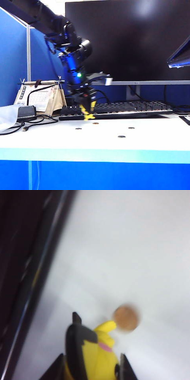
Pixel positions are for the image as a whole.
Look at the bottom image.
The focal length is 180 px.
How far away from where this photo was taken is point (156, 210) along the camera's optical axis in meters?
0.12

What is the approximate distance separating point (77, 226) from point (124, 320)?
0.08 metres

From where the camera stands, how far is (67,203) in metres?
0.14

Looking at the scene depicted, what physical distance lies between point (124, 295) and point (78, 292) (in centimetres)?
3.7

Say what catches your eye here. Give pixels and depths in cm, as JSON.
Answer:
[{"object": "brass-coloured coin", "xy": [127, 317], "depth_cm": 13.2}, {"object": "yellow doll", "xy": [98, 350], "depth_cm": 8.7}]

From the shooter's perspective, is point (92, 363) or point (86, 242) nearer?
point (92, 363)

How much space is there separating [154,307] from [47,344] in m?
0.09

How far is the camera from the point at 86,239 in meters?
0.14

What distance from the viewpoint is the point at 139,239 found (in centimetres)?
12.9

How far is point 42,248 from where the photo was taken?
0.13 m

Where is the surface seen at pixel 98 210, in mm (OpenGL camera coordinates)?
(3, 57, -139)

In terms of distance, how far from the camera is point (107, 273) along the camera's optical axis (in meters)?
0.14

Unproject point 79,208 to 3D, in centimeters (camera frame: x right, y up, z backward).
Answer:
(-1.2, 6.0, -14.4)

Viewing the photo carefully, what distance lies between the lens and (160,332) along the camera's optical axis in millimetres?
124

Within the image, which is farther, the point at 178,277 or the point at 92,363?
the point at 178,277

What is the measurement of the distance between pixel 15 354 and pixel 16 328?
0.096 ft

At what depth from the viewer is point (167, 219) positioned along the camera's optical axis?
0.12 meters

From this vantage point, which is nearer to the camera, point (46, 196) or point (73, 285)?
point (46, 196)
